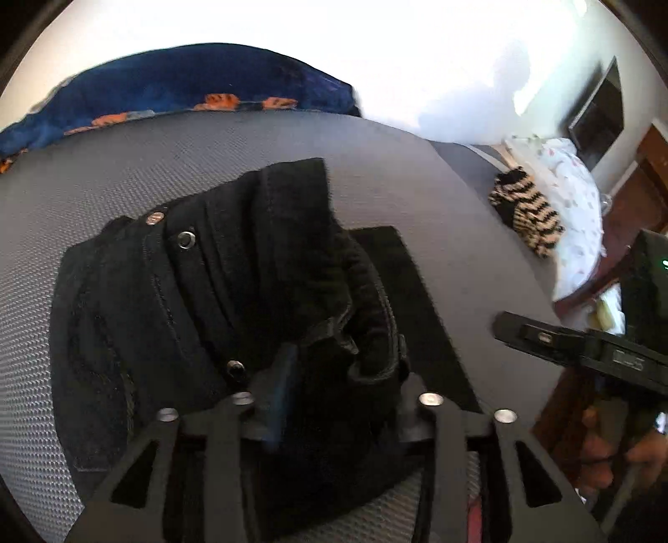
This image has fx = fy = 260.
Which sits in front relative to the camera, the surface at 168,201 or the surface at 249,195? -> the surface at 249,195
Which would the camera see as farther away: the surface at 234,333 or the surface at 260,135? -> the surface at 260,135
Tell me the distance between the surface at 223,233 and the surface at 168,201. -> approximately 17.2 cm
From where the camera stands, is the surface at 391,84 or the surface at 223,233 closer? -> the surface at 223,233
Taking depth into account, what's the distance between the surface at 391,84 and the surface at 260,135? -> approximately 34.9 cm
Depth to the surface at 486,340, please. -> approximately 25.2 cm
